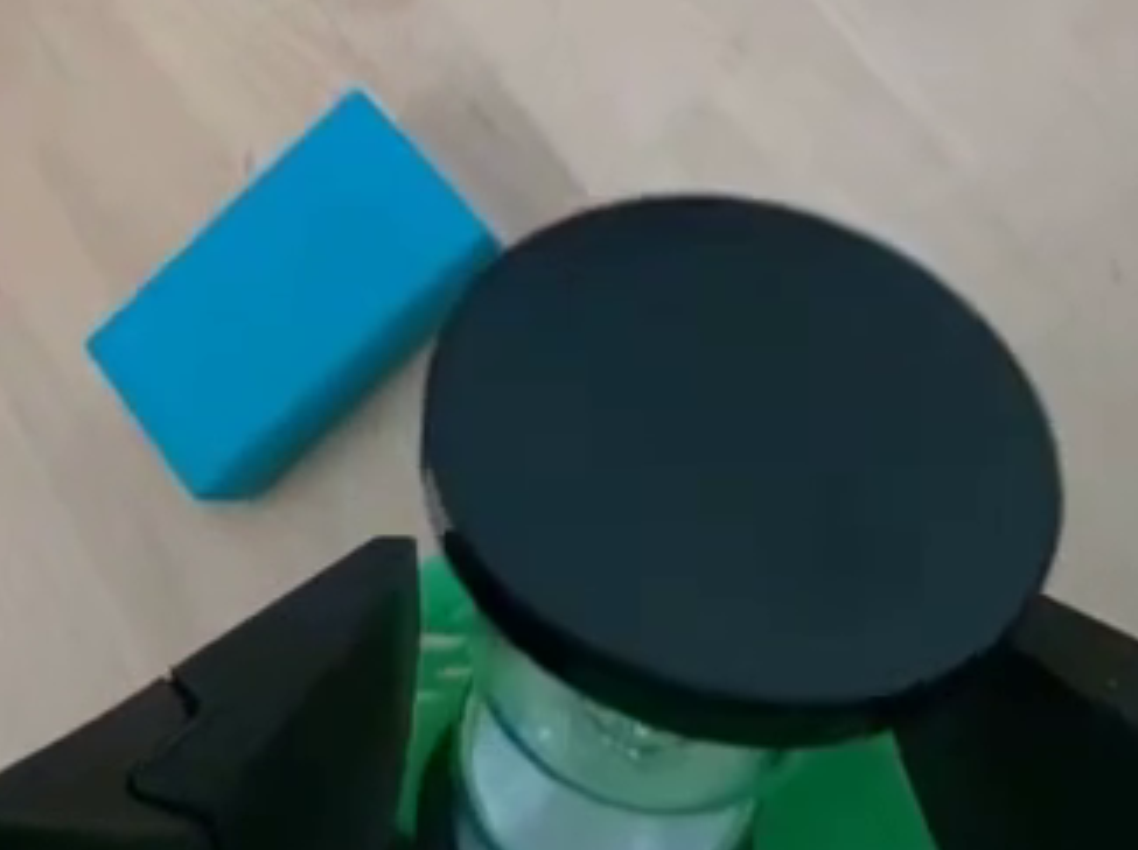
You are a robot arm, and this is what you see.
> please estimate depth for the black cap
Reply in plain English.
Estimated at 3.0 in.
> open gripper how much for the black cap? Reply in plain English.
Around 1.6 in across.
